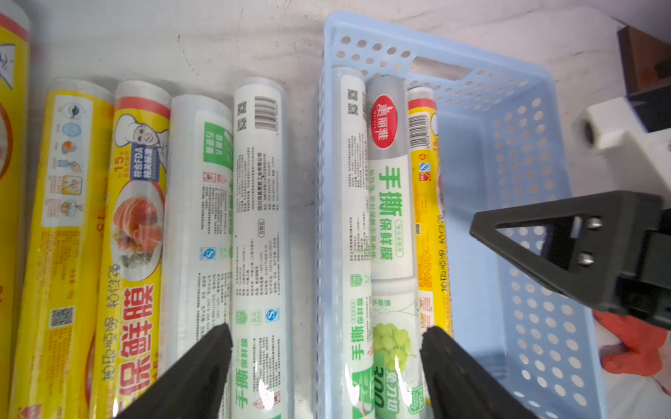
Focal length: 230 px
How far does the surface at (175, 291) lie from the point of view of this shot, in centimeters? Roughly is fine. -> It's about 17 cm away.
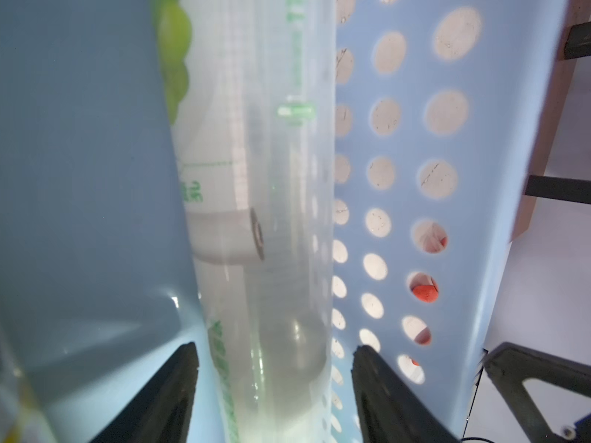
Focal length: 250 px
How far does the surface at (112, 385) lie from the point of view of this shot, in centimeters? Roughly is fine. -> It's about 9 cm away.
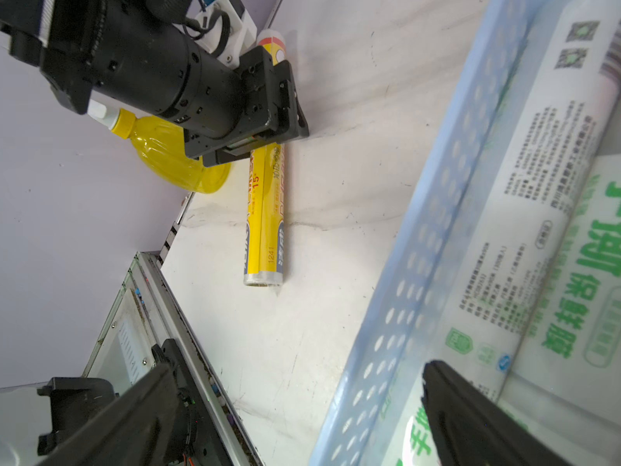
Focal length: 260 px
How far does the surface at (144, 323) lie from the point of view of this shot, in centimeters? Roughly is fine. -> It's about 41 cm away.
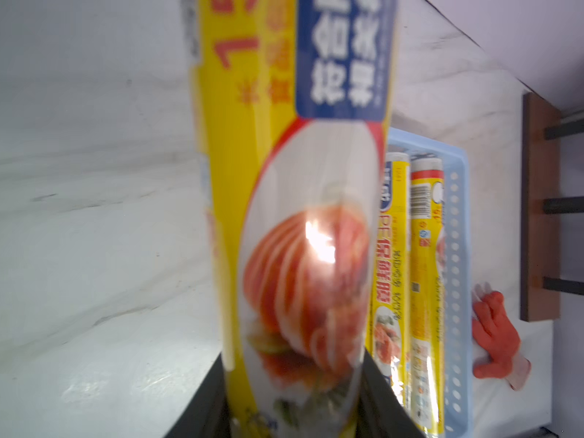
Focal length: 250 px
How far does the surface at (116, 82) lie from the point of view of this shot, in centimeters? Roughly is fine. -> It's about 23 cm away.
